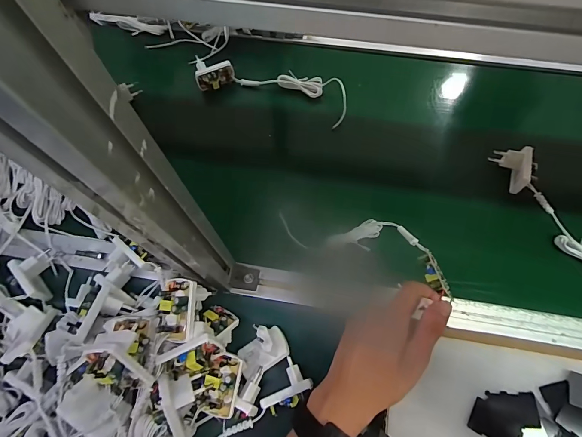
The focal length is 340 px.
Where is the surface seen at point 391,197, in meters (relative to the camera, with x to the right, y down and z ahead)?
(0.233, -0.049, 0.780)

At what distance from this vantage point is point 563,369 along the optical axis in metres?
0.380

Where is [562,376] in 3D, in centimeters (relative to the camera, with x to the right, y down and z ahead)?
(30.7, 17.9, 37.8)

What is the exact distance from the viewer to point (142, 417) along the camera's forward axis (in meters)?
0.321

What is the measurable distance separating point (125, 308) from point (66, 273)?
126 millimetres

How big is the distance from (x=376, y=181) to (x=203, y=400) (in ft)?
1.901

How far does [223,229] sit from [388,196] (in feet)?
1.282

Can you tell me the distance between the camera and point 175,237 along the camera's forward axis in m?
0.242

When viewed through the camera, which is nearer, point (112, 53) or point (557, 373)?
point (557, 373)

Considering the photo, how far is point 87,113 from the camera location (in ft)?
0.449

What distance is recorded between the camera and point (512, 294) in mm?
682

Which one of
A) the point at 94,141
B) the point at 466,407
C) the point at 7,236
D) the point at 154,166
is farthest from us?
the point at 7,236

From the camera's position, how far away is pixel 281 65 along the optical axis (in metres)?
0.628

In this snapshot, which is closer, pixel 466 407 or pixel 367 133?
pixel 466 407

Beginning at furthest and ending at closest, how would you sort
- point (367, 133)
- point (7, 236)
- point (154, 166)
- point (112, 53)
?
point (367, 133) > point (112, 53) > point (7, 236) > point (154, 166)

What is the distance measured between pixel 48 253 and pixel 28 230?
0.058 meters

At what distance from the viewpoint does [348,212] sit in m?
0.769

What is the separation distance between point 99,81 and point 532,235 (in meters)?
0.769

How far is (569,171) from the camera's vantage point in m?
0.605

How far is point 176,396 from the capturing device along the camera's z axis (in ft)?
1.037

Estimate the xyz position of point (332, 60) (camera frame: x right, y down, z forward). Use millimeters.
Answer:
(81, -307, 649)

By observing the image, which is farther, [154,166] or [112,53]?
[112,53]

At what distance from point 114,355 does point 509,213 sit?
2.398 ft
